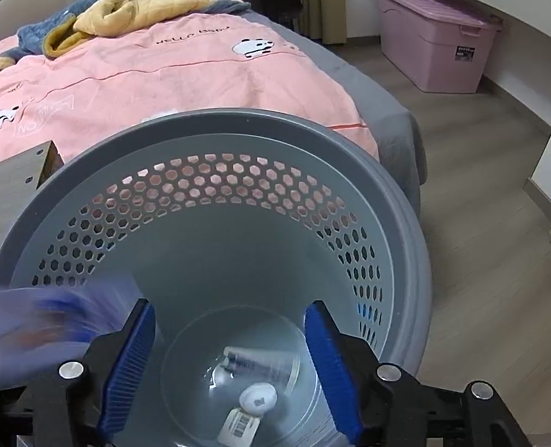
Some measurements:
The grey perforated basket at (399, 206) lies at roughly 6 inches from the camera.
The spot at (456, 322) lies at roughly 30 inches from the camera.
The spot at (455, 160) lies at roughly 47 inches from the camera.
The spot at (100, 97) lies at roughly 18 inches from the camera.
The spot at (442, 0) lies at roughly 56 inches from the camera.
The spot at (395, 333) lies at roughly 5 inches from the camera.
